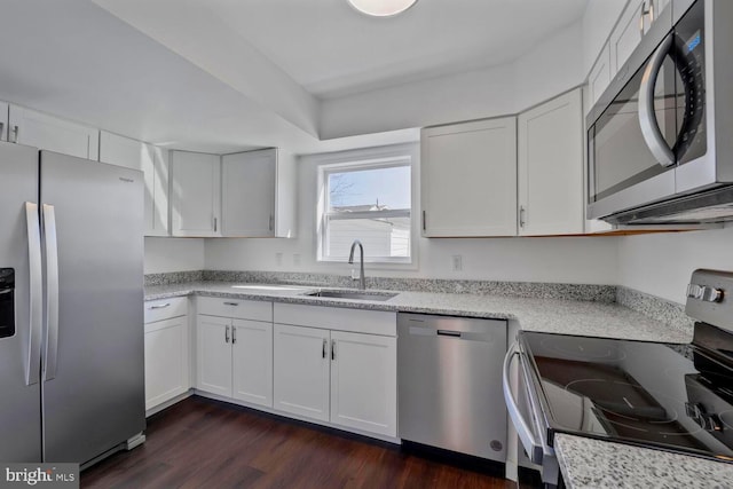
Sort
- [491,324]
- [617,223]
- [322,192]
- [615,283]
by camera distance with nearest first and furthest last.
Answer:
[617,223] < [491,324] < [615,283] < [322,192]

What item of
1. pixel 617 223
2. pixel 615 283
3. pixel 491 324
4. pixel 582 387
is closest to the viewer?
pixel 582 387

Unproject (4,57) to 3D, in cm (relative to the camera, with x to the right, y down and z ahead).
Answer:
(-157, -81, 142)

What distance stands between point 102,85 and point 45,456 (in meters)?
1.83

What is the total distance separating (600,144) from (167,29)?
171 centimetres

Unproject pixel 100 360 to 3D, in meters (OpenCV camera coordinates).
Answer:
(-1.45, 0.63, 1.78)

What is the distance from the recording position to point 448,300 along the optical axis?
6.84ft

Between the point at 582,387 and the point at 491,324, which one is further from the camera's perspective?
the point at 491,324

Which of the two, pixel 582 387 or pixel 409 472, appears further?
pixel 409 472

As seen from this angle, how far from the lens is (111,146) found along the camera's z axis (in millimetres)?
2314

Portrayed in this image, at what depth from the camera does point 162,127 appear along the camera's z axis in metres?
2.24

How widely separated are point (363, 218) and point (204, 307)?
145 cm

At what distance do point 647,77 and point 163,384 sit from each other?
294 cm

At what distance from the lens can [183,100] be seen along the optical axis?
6.00 feet

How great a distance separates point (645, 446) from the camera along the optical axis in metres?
0.57

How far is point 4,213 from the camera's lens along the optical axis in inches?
55.5

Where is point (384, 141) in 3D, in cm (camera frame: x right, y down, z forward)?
(14, -81, 257)

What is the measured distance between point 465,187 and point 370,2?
119 cm

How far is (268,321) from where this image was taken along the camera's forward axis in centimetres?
228

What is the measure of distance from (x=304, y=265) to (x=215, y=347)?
97 cm

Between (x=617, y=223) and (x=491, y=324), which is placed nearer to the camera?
(x=617, y=223)

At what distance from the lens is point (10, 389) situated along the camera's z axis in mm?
1445

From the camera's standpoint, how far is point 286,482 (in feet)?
5.53
